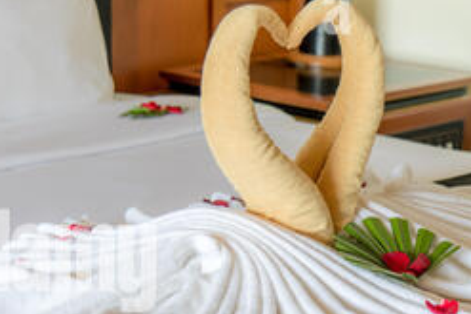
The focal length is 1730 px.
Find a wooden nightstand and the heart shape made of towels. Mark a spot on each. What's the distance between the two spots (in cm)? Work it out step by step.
Wooden nightstand: pixel (405, 98), depth ≈ 362.8 cm
Heart shape made of towels: pixel (332, 141), depth ≈ 227.5 cm
Offset across the image ≈ 42.4 cm
Depth offset = 362.8 − 227.5 = 135.3 cm
Total distance = √(offset across the image² + depth offset²) = √(42.4² + 135.3²) = 141.8 cm
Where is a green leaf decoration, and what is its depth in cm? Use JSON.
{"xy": [393, 248], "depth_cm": 212.1}
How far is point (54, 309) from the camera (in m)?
2.08
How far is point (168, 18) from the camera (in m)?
3.90
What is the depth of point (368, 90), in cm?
222.3
